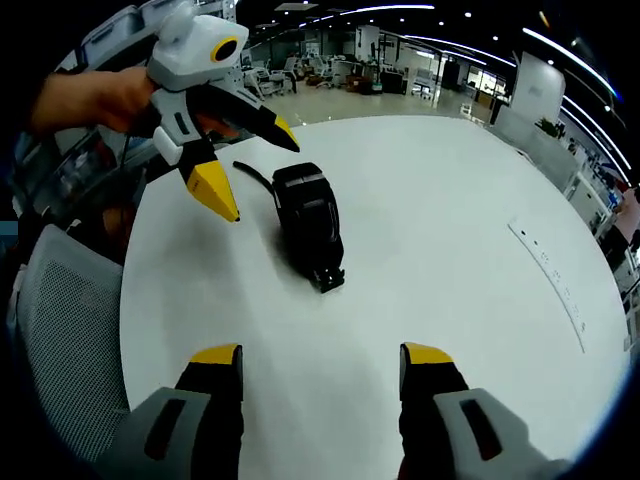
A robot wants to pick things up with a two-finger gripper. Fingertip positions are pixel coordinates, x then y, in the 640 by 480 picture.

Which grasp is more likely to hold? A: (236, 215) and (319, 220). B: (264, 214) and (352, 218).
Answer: B

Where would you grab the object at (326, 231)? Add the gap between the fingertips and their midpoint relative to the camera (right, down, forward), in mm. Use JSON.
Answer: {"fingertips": [[274, 229], [344, 207]], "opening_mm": 64, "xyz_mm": [-12, -24, 179]}

